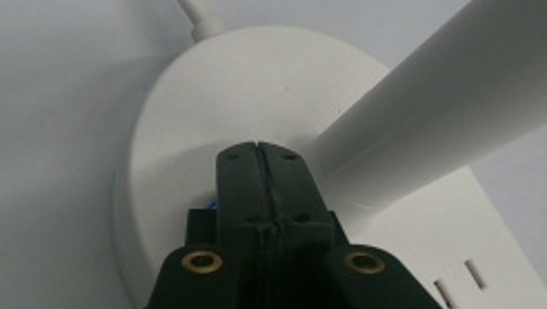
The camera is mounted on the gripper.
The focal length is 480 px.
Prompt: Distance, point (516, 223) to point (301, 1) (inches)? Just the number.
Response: 4.7

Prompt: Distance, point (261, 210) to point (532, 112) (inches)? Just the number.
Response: 1.7

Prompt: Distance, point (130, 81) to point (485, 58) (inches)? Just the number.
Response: 4.1

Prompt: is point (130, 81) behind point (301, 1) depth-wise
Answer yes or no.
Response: no

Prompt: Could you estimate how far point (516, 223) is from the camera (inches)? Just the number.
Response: 7.6

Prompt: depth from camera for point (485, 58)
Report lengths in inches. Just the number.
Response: 2.8

